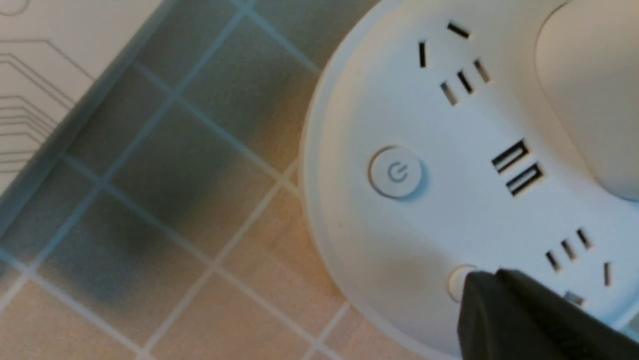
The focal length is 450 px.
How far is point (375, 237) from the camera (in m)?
0.135
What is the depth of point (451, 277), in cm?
13.6
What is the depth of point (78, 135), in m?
0.152
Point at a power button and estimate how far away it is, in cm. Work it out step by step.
Position in the image: (397, 173)
Endpoints: (371, 162), (419, 182)
Size in the image = sqrt((419 - 371)^2 + (182 - 162)^2) = 52 px
Physical size ≈ 1.6 cm
Distance from the camera = focal length * physical size / size in the image = 450 * 1.6 / 52 = 13.8 cm
